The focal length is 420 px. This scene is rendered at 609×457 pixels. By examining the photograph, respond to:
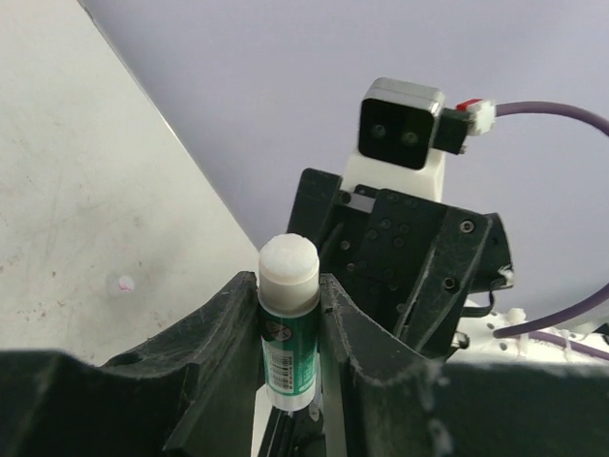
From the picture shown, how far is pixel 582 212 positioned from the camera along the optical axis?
0.694 metres

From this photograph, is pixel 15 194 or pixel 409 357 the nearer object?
pixel 409 357

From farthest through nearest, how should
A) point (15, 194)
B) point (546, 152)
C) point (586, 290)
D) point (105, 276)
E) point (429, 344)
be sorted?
point (586, 290) > point (546, 152) > point (105, 276) > point (15, 194) > point (429, 344)

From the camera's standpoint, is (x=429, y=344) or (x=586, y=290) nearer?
(x=429, y=344)

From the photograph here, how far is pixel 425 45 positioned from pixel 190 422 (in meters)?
0.630

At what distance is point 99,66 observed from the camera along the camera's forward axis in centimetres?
55.6

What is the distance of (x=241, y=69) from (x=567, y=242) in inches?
24.50

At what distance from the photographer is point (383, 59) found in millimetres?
607

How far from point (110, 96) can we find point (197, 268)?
0.258m

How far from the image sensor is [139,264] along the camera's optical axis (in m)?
0.490

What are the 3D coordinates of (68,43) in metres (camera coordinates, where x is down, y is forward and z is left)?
(-0.234, 0.524, 0.298)

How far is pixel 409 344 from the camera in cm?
18.2

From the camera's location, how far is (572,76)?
1.929ft

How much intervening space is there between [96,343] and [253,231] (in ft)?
1.334

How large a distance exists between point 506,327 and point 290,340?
0.989 feet

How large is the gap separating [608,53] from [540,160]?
0.163 meters

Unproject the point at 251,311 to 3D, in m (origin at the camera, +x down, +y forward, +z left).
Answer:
(0.024, 0.120, 0.015)

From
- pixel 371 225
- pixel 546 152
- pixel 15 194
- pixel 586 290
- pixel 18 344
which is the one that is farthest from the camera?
pixel 586 290

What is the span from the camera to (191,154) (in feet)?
2.362

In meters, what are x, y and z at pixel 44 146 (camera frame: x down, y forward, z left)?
(-0.086, 0.438, 0.275)

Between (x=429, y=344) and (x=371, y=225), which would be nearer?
(x=429, y=344)

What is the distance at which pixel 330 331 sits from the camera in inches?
3.70

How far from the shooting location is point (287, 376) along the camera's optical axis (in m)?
0.144
